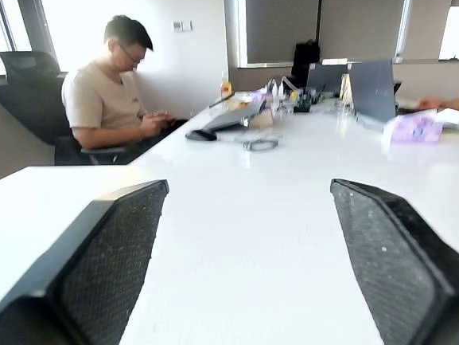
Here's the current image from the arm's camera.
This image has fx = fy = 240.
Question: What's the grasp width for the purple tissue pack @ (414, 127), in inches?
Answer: 3.0 in

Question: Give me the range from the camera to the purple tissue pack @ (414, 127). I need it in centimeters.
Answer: 63.7 cm

